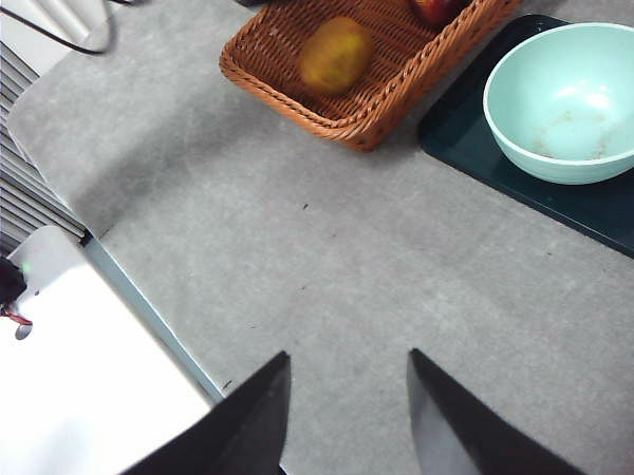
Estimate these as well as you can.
Would nudging the camera leftward bring the teal-green bowl at (x=581, y=97) closer to the middle of the view?
(a) yes
(b) no
(b) no
To slide the dark teal tray at (x=626, y=211) away from the centre of the photo, which side of it should you push on, left or right?
(a) left
(b) right
(a) left
